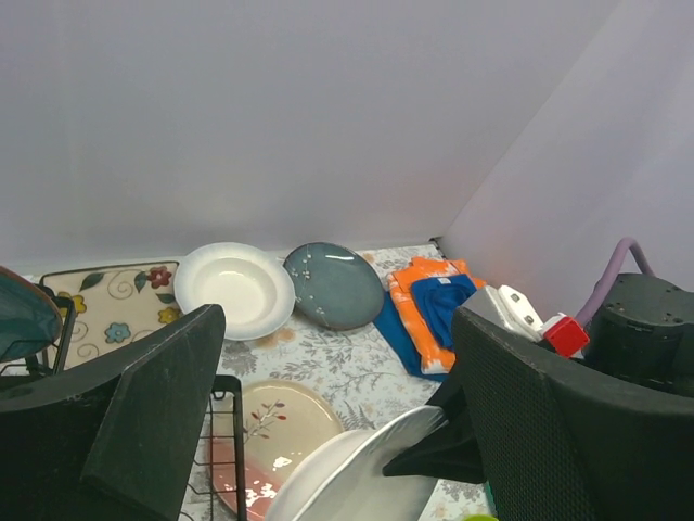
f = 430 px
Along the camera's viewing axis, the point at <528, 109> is 85 cm out.
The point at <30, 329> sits 35 cm from the camera.
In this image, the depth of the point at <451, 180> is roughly 95 cm.
